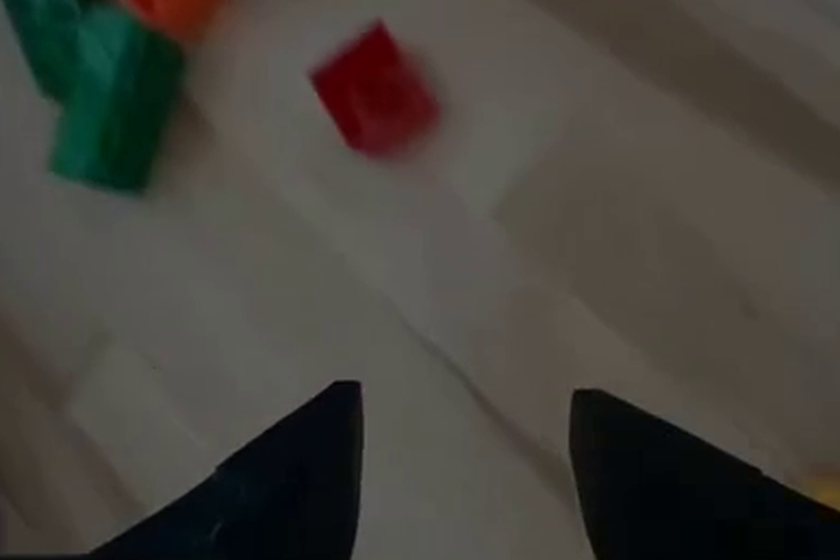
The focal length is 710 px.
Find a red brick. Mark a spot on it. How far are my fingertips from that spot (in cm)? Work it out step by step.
Where the fingertips would meet: at (476, 408), depth ≈ 10.9 cm
Red brick: at (374, 92), depth ≈ 23.5 cm
Forward = object depth − fingertip depth = 23.5 − 10.9 = 12.6 cm
Right of the fingertips ≈ -2.2 cm
Down from the fingertips ≈ -8.4 cm
Straight-line distance = √(forward² + right² + down²) = √(12.6² + (-2.2)² + (-8.4)²) = 15.3 cm
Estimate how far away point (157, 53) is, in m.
0.265
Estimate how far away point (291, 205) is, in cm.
26.9
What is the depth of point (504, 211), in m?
0.246
